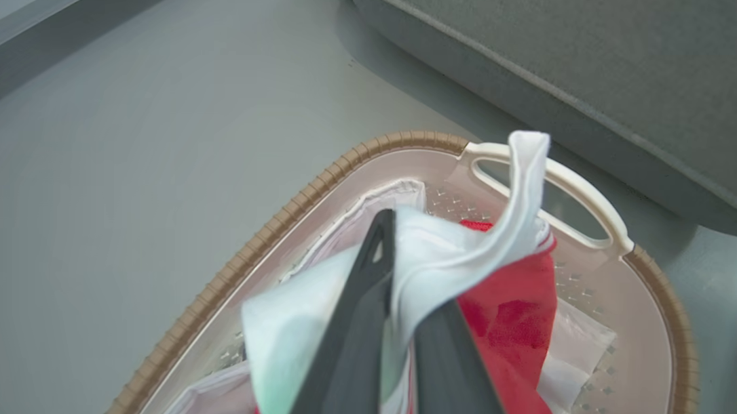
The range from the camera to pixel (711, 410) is twelve inches.
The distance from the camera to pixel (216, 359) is eight inches.
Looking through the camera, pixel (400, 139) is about nine inches away.
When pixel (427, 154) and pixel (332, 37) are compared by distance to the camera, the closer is pixel (427, 154).
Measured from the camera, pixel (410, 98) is eighteen inches away.
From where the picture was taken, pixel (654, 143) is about eleven inches away.
